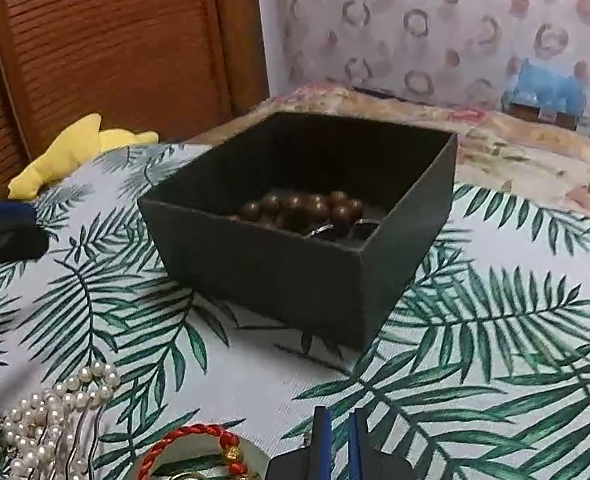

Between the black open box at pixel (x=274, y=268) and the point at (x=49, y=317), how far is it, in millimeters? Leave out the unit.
167
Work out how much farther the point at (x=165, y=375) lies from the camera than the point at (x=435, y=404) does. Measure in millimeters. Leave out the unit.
34
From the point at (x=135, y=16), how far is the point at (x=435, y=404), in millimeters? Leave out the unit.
1224
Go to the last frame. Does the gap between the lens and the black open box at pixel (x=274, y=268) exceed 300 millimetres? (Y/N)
N
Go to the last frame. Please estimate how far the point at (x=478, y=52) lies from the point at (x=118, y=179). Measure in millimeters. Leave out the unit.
1862
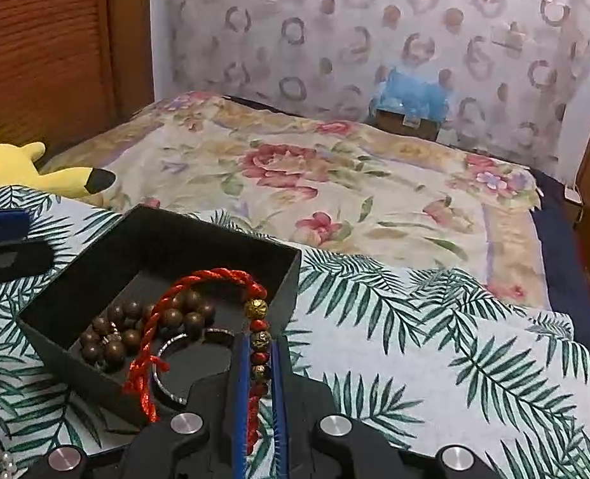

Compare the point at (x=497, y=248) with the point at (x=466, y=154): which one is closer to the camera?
point at (x=497, y=248)
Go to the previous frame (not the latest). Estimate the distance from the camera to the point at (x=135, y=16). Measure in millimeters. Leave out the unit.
1000
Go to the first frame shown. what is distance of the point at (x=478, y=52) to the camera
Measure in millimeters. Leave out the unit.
1703
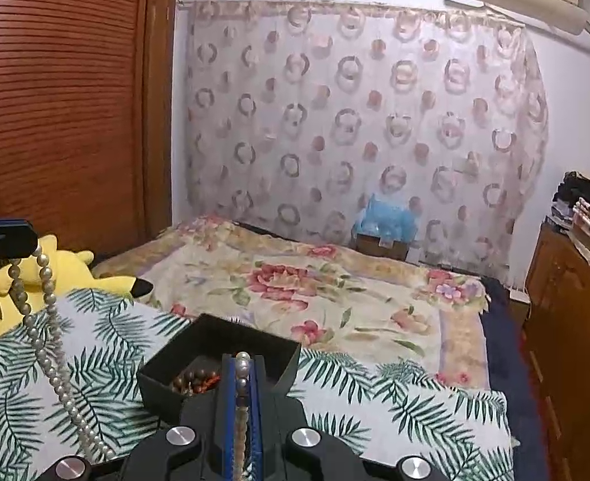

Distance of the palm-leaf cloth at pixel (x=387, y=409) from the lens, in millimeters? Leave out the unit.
361
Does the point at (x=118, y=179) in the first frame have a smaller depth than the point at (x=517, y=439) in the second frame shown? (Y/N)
N
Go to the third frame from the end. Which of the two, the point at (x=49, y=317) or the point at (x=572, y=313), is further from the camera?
point at (x=49, y=317)
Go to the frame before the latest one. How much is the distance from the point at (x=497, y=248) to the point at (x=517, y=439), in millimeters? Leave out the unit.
754
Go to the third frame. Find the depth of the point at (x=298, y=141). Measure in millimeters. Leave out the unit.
2143
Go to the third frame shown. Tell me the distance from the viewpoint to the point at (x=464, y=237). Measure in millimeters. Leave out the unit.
1964
